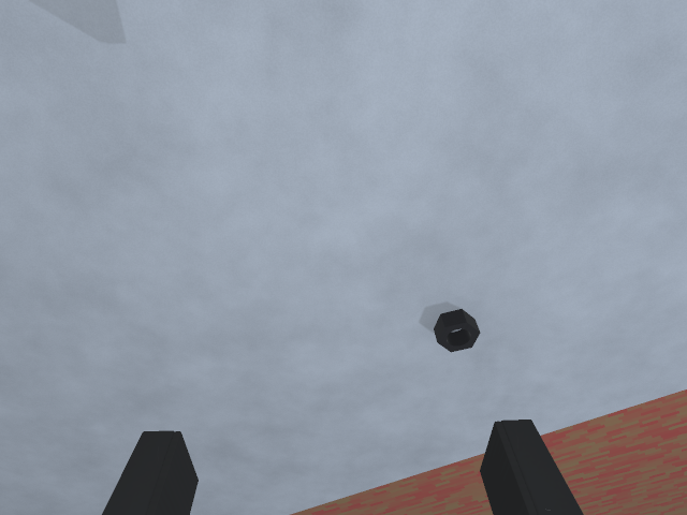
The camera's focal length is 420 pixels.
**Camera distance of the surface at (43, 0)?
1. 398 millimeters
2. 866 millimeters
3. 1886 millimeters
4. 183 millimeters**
4

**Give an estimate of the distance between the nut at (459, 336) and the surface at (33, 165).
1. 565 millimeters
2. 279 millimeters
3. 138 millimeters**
2

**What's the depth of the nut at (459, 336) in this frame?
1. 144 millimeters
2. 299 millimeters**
2

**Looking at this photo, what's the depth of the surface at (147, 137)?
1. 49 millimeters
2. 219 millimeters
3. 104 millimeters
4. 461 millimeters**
2

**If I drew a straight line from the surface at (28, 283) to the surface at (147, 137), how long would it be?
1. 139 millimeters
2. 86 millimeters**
1

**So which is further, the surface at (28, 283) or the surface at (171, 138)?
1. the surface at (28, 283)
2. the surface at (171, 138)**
1

